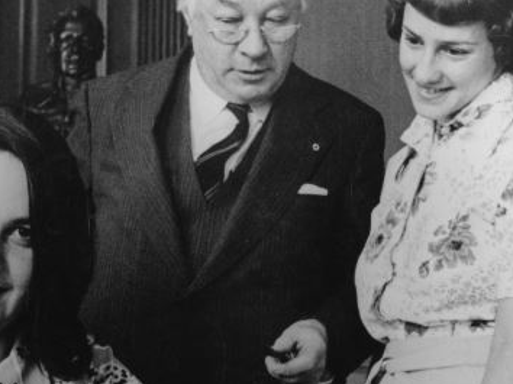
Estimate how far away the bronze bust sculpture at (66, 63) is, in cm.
173.5
